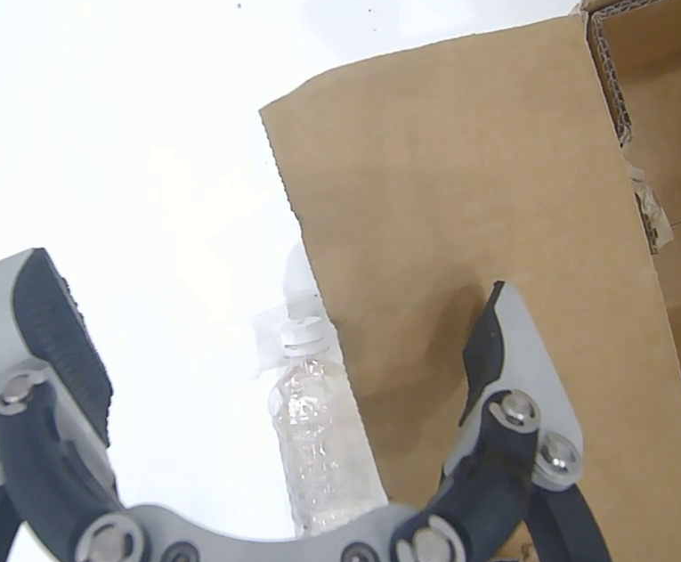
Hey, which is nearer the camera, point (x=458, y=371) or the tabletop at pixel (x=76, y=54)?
point (x=458, y=371)
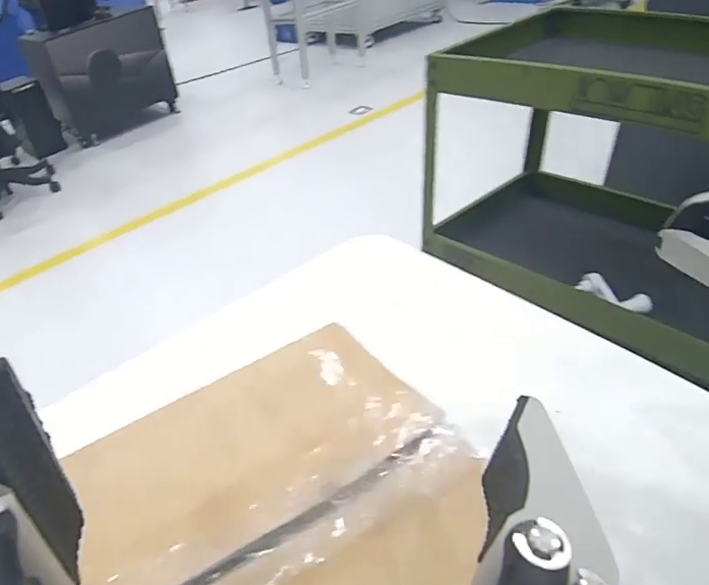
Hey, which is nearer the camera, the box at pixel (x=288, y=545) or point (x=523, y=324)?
the box at pixel (x=288, y=545)
